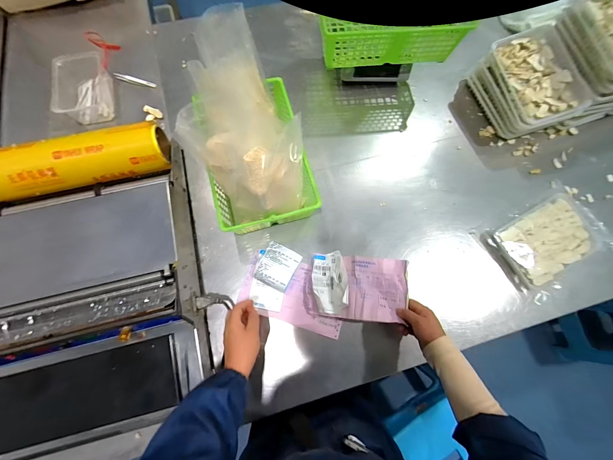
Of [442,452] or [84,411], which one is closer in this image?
[84,411]

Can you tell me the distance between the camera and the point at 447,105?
0.730m

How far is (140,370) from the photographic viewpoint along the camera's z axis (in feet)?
1.580

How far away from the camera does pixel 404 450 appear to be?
795 millimetres

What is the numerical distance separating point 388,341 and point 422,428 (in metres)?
0.391

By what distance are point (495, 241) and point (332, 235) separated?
1.317 feet

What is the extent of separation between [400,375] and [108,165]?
1284 mm

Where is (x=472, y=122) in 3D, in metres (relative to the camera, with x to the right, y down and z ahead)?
(0.467, -0.301, 0.732)

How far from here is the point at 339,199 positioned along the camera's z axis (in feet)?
2.123

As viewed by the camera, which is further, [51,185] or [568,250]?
[568,250]

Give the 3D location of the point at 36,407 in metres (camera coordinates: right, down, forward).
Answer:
(-0.499, 0.328, 0.483)

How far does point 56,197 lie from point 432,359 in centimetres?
82.1

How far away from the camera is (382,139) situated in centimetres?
70.8

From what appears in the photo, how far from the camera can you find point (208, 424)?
13.71 inches

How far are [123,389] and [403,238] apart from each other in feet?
2.152

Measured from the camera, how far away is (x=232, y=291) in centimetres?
58.5

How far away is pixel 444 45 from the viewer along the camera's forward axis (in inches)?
24.06

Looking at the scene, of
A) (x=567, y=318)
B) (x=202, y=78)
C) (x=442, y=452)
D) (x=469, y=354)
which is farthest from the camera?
(x=469, y=354)

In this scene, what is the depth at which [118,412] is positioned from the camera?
466 millimetres

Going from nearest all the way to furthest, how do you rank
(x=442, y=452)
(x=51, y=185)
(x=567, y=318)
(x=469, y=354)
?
(x=51, y=185) → (x=442, y=452) → (x=567, y=318) → (x=469, y=354)

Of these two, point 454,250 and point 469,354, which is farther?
point 469,354

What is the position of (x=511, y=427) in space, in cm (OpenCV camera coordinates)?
(28.2, 27.2, 35.9)

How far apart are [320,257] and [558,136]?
0.750 meters
